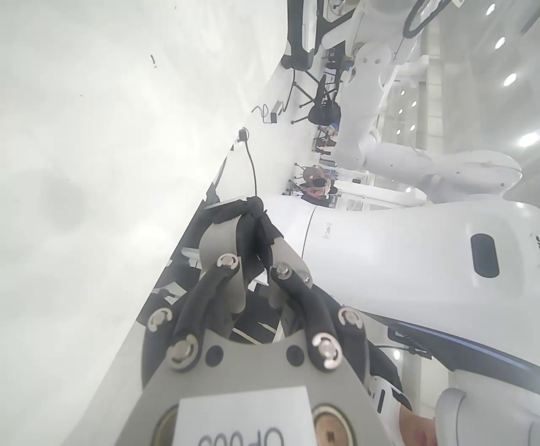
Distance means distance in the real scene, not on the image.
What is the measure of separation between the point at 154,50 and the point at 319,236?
383 mm

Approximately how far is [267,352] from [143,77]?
0.302 metres

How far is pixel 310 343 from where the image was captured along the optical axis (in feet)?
0.198

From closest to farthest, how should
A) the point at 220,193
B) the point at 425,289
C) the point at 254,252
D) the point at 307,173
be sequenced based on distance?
1. the point at 254,252
2. the point at 425,289
3. the point at 220,193
4. the point at 307,173

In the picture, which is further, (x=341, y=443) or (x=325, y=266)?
(x=325, y=266)

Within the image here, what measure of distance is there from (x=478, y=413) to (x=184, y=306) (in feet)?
1.536

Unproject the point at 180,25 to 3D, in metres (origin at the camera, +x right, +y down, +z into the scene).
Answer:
(-0.105, -0.259, 0.249)

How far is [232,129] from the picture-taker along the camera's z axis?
422 millimetres

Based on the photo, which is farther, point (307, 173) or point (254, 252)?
point (307, 173)

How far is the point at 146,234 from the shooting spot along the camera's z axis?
0.933ft

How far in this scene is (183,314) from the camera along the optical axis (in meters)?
0.072

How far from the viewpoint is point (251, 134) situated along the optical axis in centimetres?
204.2

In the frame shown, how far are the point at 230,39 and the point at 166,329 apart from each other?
461 mm

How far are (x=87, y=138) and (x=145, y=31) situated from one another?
0.459ft

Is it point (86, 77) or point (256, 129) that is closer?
point (86, 77)

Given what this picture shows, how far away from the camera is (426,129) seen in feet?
13.848

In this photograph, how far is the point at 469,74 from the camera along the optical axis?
13.122 feet

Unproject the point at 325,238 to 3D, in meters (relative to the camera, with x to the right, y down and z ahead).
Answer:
(0.136, 0.036, 0.387)

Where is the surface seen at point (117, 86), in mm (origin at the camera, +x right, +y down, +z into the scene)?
(-152, -145, 202)

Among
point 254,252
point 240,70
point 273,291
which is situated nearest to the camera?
point 273,291

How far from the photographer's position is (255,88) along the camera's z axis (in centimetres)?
46.9

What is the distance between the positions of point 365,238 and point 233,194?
5.744 ft

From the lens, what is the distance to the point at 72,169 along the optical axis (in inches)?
7.31
